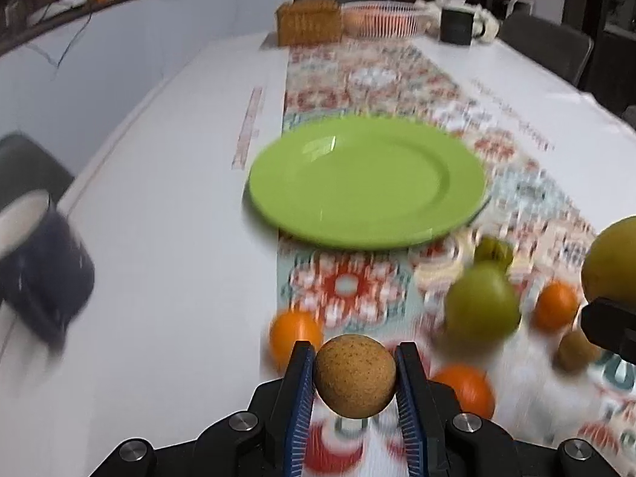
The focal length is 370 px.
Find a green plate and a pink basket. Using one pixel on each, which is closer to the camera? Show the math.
Green plate: at (356, 181), depth ≈ 34.8 cm
Pink basket: at (383, 18), depth ≈ 79.5 cm
Compare the depths: 34.8 < 79.5
Answer: green plate
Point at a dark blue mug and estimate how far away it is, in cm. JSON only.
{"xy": [51, 282], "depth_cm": 20.9}
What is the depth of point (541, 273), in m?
0.268
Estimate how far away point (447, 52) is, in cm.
75.7
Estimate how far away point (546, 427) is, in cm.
18.3
